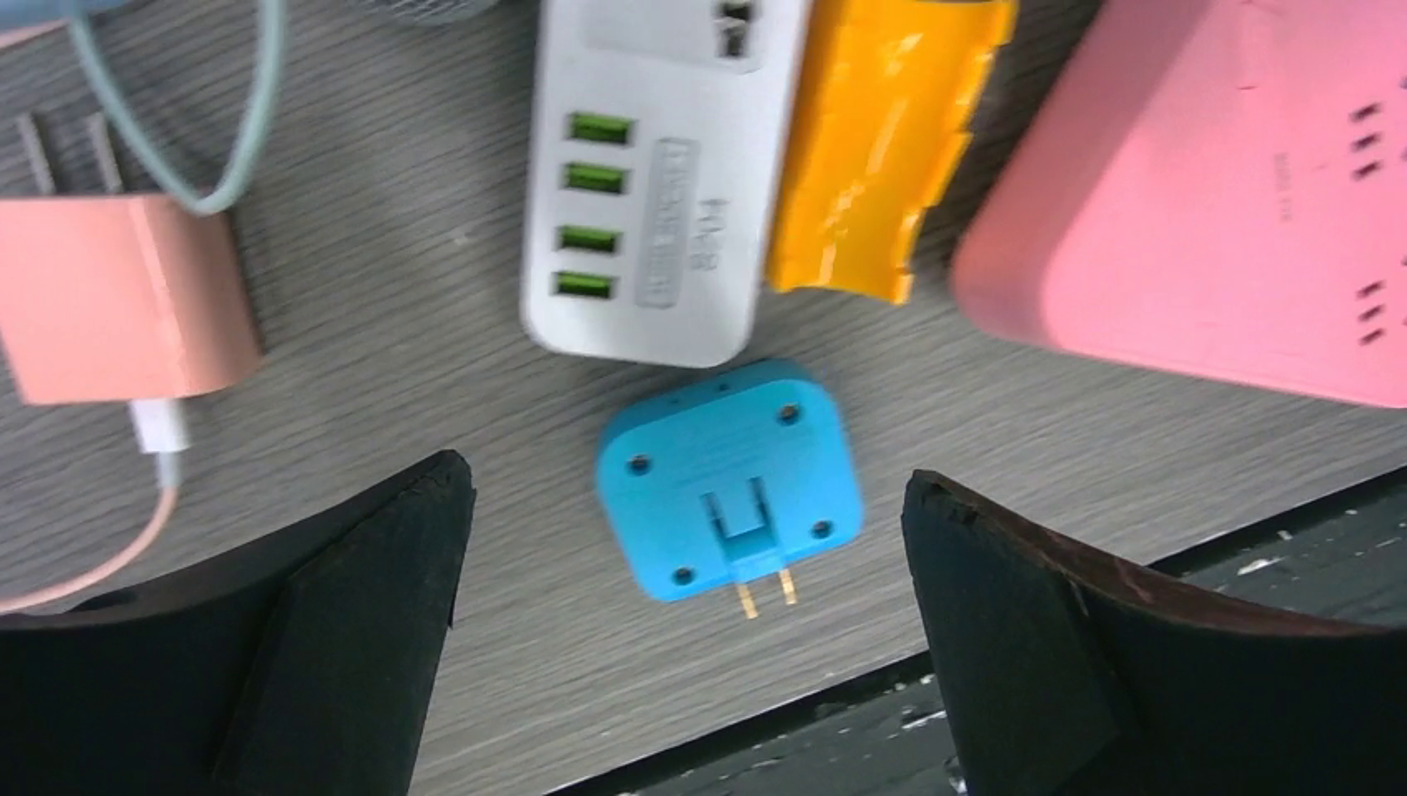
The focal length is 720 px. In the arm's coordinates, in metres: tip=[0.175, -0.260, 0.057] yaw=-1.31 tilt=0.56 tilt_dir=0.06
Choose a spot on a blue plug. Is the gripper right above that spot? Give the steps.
Blue plug: pixel (725, 471)
Going straight down, the gripper lands at: (674, 432)
Gap right in the image ≈ 0.013 m
Gap up in the image ≈ -0.012 m
Image right, in the arm's axes = (cos(yaw), sin(yaw)) = (cos(-1.31), sin(-1.31)) = (0.258, -0.966)
Image up, in the arm's axes = (-sin(yaw), cos(yaw)) = (0.966, 0.258)
Move = gap right × image right + gap up × image up = 0.013 × (0.258, -0.966) + (-0.012) × (0.966, 0.258) = (-0.008, -0.016) m
Target = tip + move = (0.175, -0.260) + (-0.008, -0.016) = (0.167, -0.276) m
Distance to move = √((-0.008)² + (-0.016)²) = 0.018 m
Lined up (within 0.02 m)? 0.018 < 0.02, so yes
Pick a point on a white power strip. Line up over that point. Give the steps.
White power strip: pixel (666, 73)
Going straight down, the gripper lands at: (674, 432)
Gap right in the image ≈ -0.001 m
Gap up in the image ≈ 0.080 m
Image right, in the arm's axes = (cos(yaw), sin(yaw)) = (cos(-1.31), sin(-1.31)) = (0.258, -0.966)
Image up, in the arm's axes = (-sin(yaw), cos(yaw)) = (0.966, 0.258)
Move = gap right × image right + gap up × image up = -0.001 × (0.258, -0.966) + 0.080 × (0.966, 0.258) = (0.077, 0.022) m
Target = tip + move = (0.175, -0.260) + (0.077, 0.022) = (0.252, -0.238) m
Distance to move = √(0.077² + 0.022²) = 0.080 m
Lined up to begin with (within 0.02 m)? 0.080 ≥ 0.02, so no
